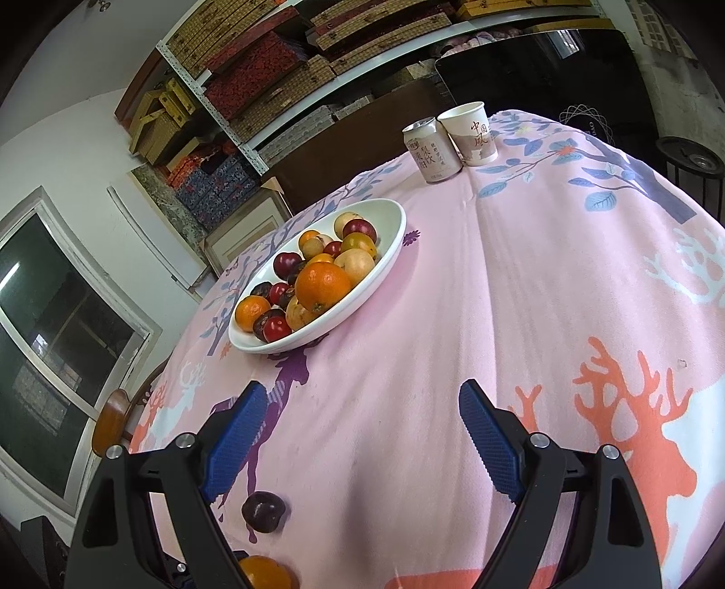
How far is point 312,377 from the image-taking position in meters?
0.233

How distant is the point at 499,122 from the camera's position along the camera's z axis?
401 millimetres

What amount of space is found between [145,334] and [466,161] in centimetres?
157.8

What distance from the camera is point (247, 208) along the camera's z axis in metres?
1.242

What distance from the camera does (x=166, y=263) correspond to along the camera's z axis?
125.3cm

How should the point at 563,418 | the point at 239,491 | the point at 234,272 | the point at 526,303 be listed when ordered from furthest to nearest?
the point at 234,272, the point at 239,491, the point at 526,303, the point at 563,418

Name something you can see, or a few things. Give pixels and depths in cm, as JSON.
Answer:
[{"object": "drink can", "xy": [431, 152], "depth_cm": 33.6}, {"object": "paper cup", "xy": [471, 134], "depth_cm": 29.8}]

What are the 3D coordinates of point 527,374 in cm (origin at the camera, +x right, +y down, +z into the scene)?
(9.0, 3.6, 13.2)

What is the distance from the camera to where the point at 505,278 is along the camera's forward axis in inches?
7.28

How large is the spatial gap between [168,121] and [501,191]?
167.6 centimetres

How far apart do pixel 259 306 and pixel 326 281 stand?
13.8 centimetres

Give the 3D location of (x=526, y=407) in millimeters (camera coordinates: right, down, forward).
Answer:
(84, 51, 121)

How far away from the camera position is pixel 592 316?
4.85 inches

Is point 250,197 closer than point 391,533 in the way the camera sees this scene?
No

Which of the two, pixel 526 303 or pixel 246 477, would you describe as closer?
pixel 526 303

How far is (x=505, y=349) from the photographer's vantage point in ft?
0.495

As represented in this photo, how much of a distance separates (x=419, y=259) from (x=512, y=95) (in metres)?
0.973

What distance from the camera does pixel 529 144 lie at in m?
0.285
